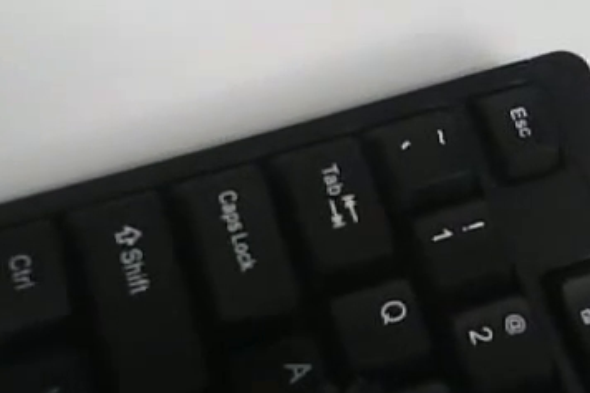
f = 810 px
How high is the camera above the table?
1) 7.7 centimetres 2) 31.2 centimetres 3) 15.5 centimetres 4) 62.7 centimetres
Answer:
3) 15.5 centimetres
